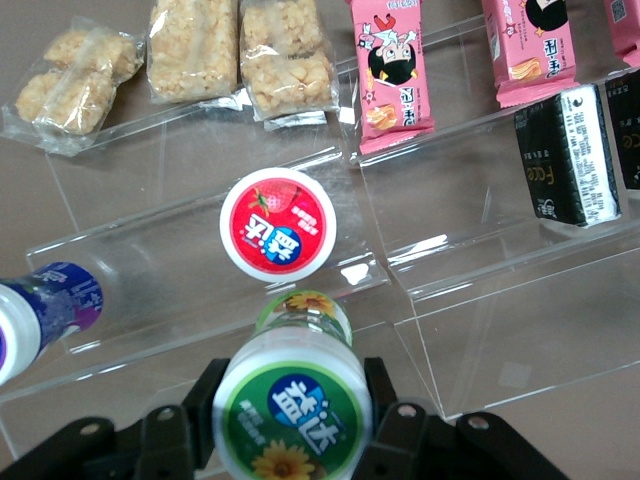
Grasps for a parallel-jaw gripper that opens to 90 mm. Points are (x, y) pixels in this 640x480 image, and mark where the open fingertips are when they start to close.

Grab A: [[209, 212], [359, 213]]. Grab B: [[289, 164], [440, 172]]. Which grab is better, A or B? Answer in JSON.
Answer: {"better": "A", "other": "finger_hits_object"}

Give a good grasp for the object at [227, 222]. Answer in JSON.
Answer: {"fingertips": [[245, 162], [322, 281]]}

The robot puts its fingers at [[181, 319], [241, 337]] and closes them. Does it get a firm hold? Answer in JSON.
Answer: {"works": true}

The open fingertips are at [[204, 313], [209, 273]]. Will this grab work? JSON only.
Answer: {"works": false, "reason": "misses"}

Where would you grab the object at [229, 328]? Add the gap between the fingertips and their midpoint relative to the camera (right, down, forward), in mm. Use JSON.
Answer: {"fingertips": [[220, 357], [222, 303]], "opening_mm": 50, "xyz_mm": [-91, 80, 341]}

